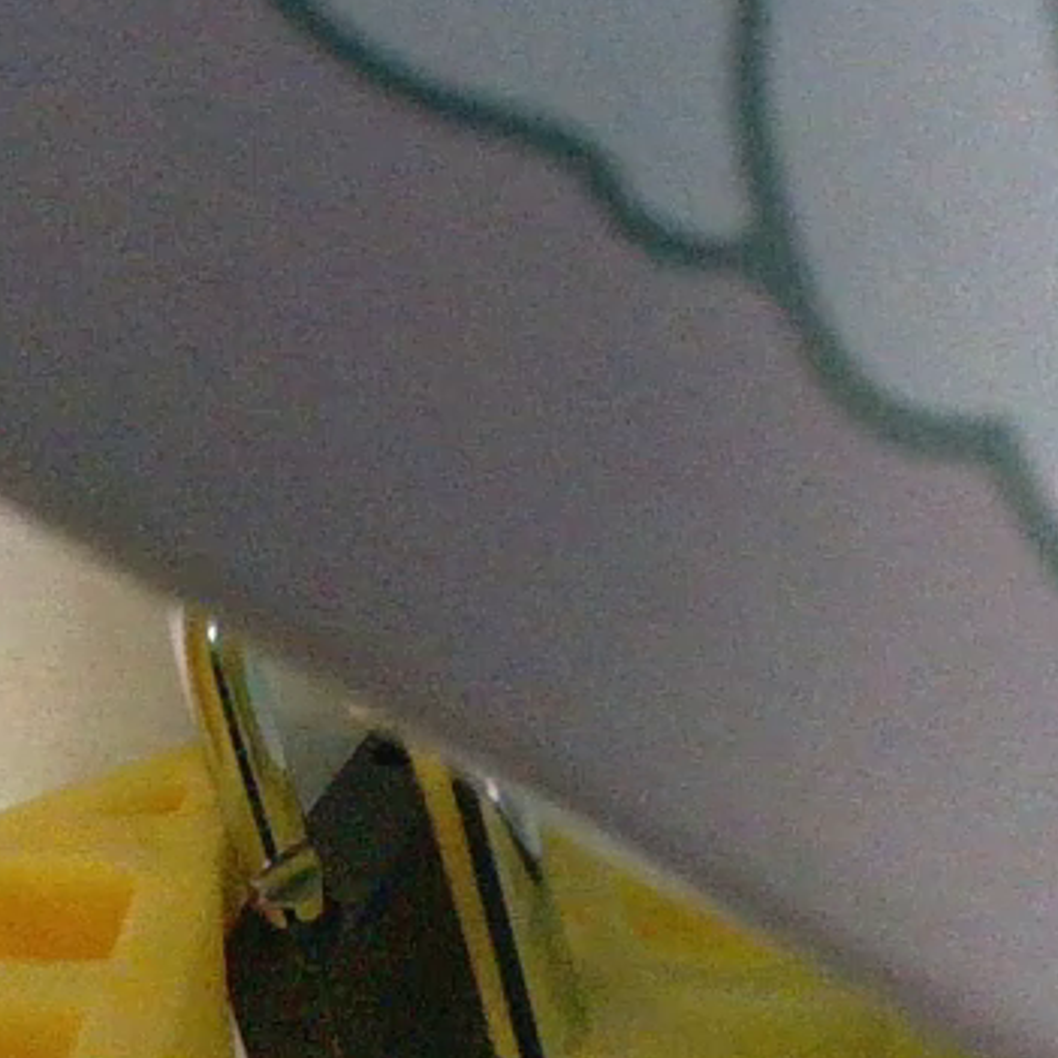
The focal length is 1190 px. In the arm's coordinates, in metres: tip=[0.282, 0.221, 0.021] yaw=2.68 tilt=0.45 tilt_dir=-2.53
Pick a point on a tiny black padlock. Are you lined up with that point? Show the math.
Tiny black padlock: at (363, 954)
Going straight down, the gripper lands at: (379, 803)
Offset right in the picture ≈ -0.005 m
Offset up in the picture ≈ 0.000 m
Picture right, in the arm's axes = (cos(yaw), sin(yaw)) = (cos(2.68), sin(2.68)) = (-0.895, 0.445)
Picture up, in the arm's axes = (-sin(yaw), cos(yaw)) = (-0.445, -0.895)
Move = offset right * picture right + offset up * picture up = -0.005 * (-0.895, 0.445) + 0.000 * (-0.445, -0.895) = (0.004, -0.002) m
Goal = tip + move = (0.282, 0.221) + (0.004, -0.002) = (0.286, 0.219) m
Length of the move = sqrt(0.004^2 + (-0.002)^2) = 0.004 m
Lined up (within 0.02 m)? 0.004 < 0.02, so yes
